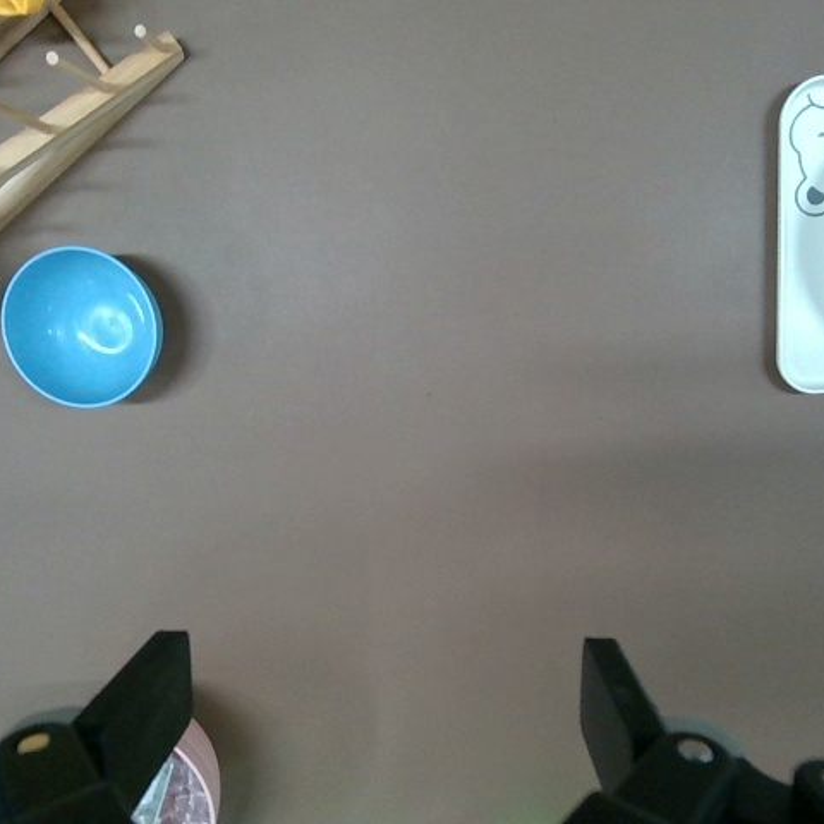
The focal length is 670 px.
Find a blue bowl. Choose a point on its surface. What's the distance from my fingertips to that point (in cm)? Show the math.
Where the fingertips would meet: pixel (387, 671), depth: about 16.4 cm
Blue bowl: pixel (78, 313), depth: about 59.3 cm
Forward = object depth - fingertip depth = 59.3 - 16.4 = 42.9 cm
Right of the fingertips: about -30.5 cm
Down from the fingertips: about -15.7 cm
Total distance = sqrt(forward^2 + right^2 + down^2) = sqrt(42.9^2 + (-30.5)^2 + (-15.7)^2) = 54.9 cm
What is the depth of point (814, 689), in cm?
64.5
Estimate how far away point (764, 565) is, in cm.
62.7
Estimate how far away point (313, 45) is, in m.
0.563
